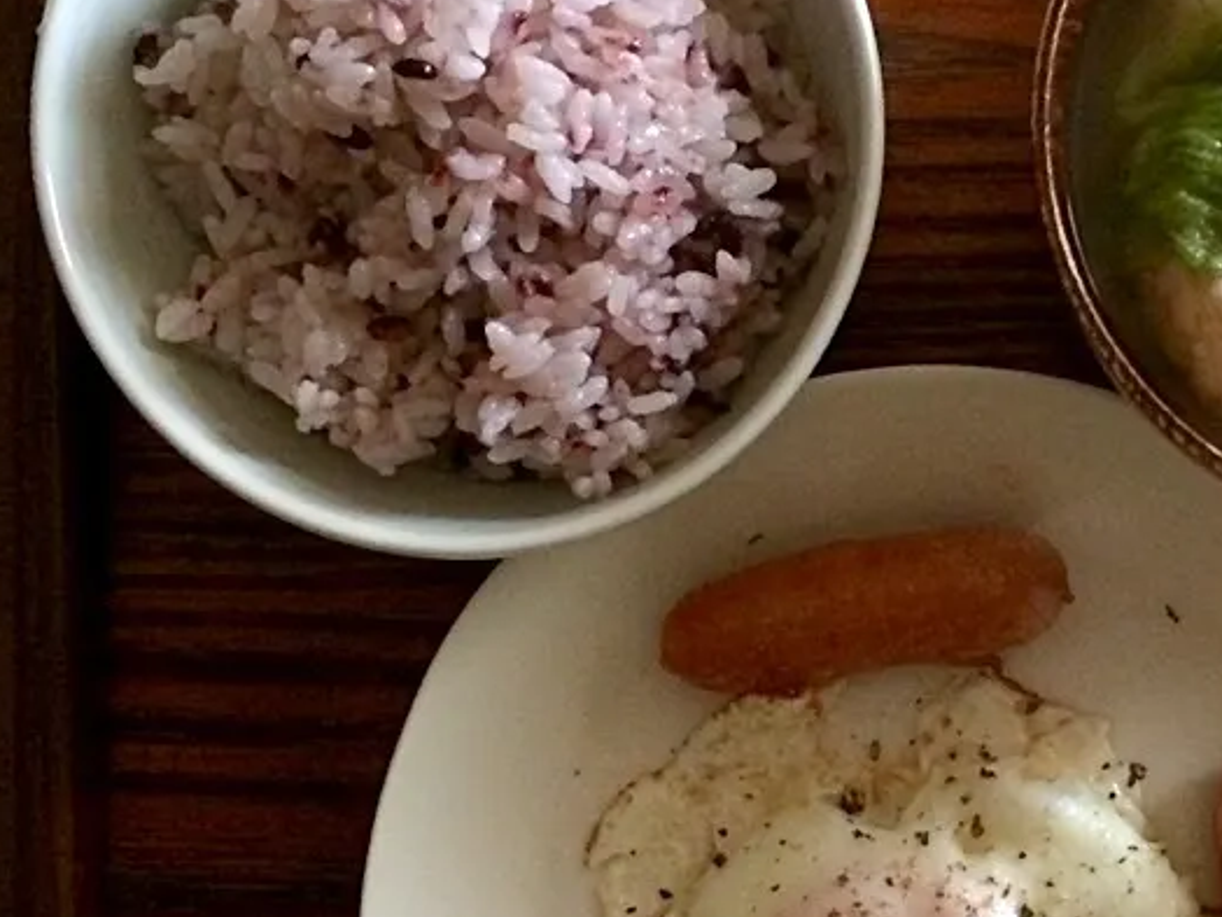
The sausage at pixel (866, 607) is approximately 2 cm in width.
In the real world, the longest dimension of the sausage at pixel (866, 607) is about 6 cm.
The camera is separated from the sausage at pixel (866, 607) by 51 cm.
